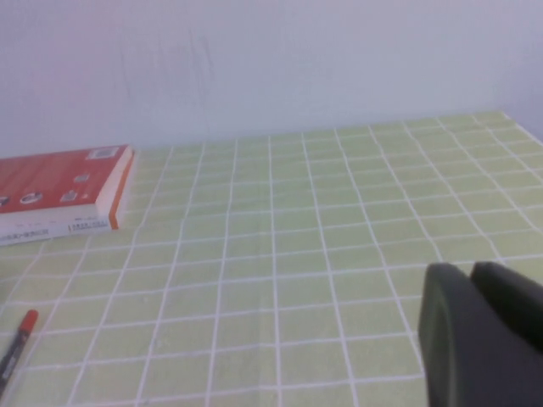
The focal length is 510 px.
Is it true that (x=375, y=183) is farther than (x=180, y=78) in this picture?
No

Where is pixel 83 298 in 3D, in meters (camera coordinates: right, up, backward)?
(-0.158, -0.079, -0.451)

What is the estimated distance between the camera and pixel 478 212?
0.512 metres

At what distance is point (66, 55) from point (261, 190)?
1.095 ft

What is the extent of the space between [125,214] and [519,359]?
1.787 ft

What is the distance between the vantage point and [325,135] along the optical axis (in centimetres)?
73.9

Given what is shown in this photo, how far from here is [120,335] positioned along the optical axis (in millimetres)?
404

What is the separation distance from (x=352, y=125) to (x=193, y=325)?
45.5 centimetres

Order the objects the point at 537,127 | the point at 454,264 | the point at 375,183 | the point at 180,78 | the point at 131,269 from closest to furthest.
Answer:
1. the point at 454,264
2. the point at 131,269
3. the point at 375,183
4. the point at 180,78
5. the point at 537,127

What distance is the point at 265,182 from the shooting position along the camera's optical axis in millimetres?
619

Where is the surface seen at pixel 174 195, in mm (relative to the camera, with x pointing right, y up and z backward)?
(-108, 16, -614)

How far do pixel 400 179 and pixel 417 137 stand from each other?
0.430 feet

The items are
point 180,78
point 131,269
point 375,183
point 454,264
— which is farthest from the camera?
point 180,78

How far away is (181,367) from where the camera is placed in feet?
1.204

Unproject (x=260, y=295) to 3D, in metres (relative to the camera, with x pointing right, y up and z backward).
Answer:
(-0.003, -0.073, -0.429)

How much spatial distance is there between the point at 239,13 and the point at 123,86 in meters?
0.190

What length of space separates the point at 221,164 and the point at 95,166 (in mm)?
158

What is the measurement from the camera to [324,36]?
695mm

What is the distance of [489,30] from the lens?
2.300 feet

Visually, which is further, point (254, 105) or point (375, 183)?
point (254, 105)

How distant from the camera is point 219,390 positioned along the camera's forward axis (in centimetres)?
34.4

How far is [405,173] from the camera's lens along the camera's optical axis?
60.5 centimetres
